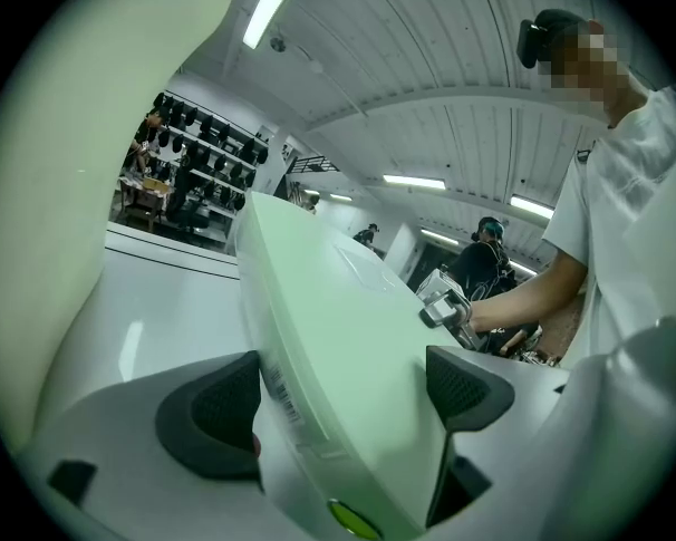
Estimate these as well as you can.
- From the camera, how far is the surface at (x=224, y=182) (cm)?
- 212 centimeters
- The surface at (x=445, y=174) is how far from the camera (cm)?
- 241 centimeters
- Which is nearest the camera out of the surface at (x=459, y=299) and the surface at (x=451, y=181)?
- the surface at (x=459, y=299)
- Camera distance of the surface at (x=474, y=180) (cm)?
- 208 centimeters
- please estimate depth for the surface at (x=454, y=132)
(in cm)
- 150 centimeters
- I want to know how far the surface at (x=459, y=299) is from the surface at (x=224, y=182). (in cm)
- 302 centimeters
- What's the depth of the surface at (x=340, y=142) in this frame (cm)?
- 306 centimeters
